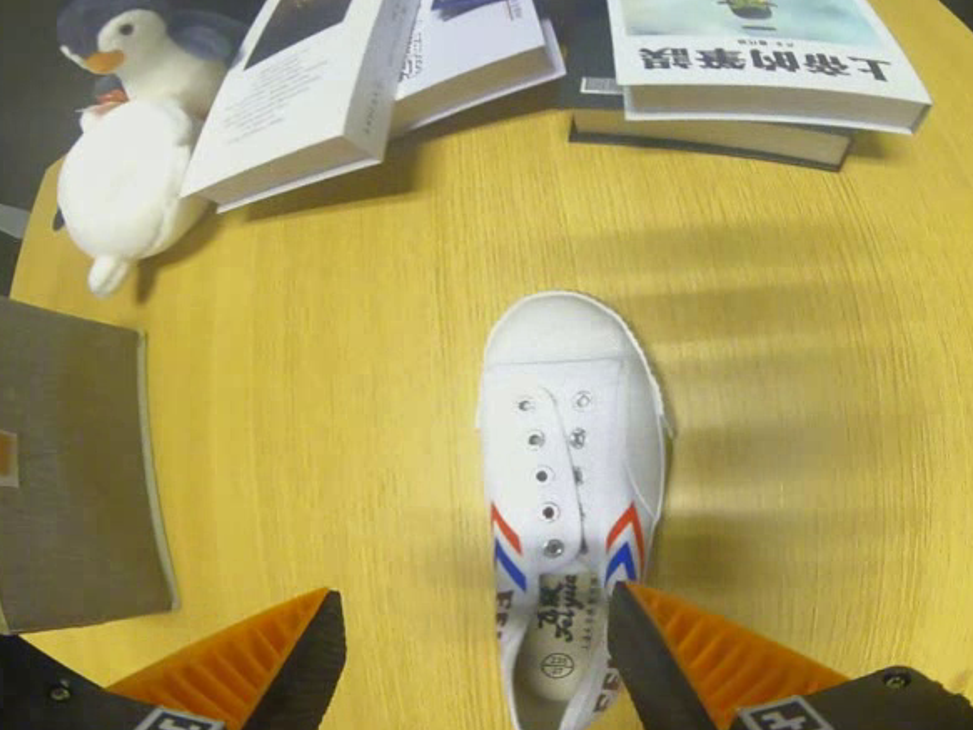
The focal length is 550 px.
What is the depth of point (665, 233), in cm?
28.5
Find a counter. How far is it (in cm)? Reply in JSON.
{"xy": [858, 428], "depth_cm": 23.5}
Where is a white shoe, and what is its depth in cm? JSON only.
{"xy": [573, 496], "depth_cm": 23.4}
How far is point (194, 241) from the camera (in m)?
0.42
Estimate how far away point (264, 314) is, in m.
0.38
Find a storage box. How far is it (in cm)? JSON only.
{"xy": [42, 471], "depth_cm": 28.7}
